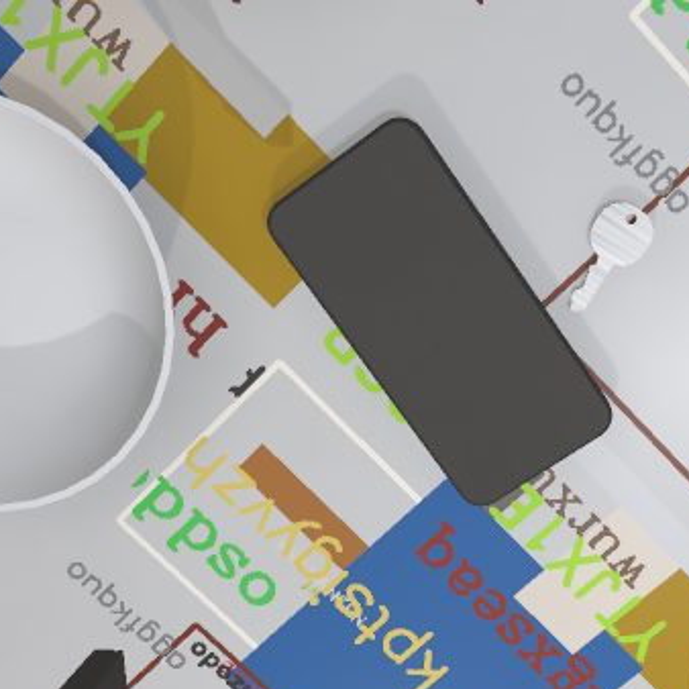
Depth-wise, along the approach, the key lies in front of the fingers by 0.21 m.
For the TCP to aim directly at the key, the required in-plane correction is 0.06 m to the right and 0.05 m up.
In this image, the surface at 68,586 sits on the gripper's left.
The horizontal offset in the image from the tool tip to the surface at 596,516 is 0.06 m to the right.
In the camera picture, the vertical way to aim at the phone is up.
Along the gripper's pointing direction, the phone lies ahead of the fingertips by 0.21 m.
